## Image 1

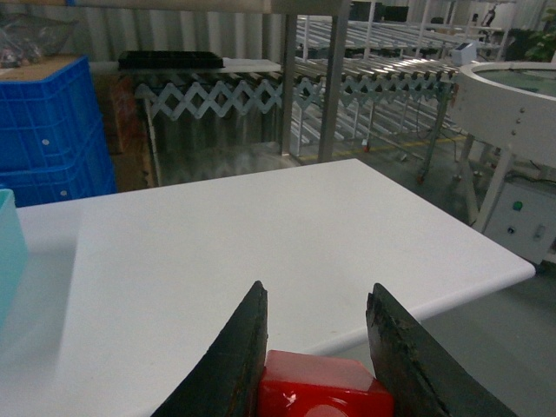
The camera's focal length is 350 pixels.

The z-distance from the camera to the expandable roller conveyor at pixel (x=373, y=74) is 198.4 centimetres.
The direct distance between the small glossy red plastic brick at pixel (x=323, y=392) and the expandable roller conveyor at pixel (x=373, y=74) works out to 215.4 centimetres.
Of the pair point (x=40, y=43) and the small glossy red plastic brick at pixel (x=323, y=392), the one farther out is point (x=40, y=43).
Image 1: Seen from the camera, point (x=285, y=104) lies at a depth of 153.2 centimetres.
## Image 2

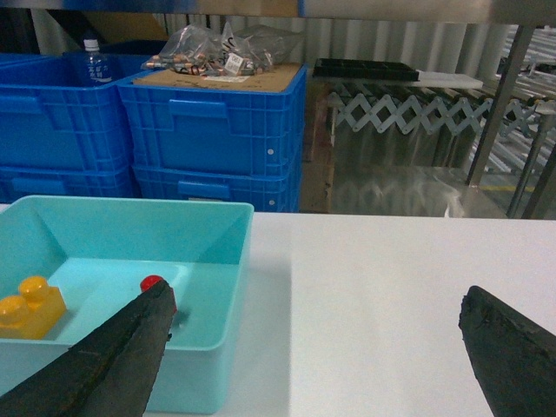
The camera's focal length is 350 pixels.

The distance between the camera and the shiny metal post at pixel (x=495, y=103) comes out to 123.4 centimetres.
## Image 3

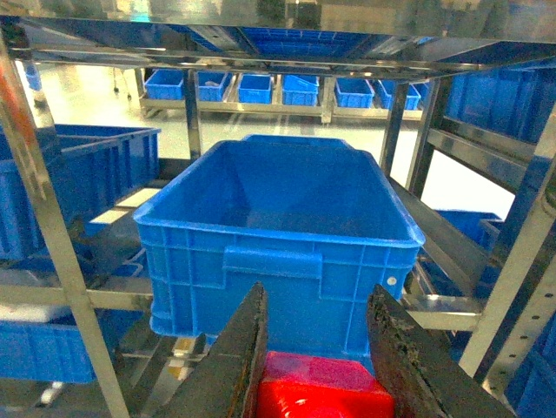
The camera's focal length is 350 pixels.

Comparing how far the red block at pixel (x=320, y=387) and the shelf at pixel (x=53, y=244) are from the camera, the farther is the shelf.
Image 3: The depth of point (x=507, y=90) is 82.4 centimetres.
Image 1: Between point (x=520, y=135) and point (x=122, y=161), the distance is 151.0 centimetres.
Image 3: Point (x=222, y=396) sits 6.1 centimetres from the camera.
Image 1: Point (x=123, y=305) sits 44.3 centimetres from the camera.
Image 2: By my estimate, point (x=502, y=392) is 8.4 centimetres from the camera.
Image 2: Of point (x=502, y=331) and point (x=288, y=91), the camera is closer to point (x=502, y=331).
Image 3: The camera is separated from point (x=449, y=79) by 100.3 centimetres.
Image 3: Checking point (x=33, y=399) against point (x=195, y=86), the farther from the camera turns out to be point (x=195, y=86).
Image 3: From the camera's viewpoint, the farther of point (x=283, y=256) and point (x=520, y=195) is point (x=520, y=195).
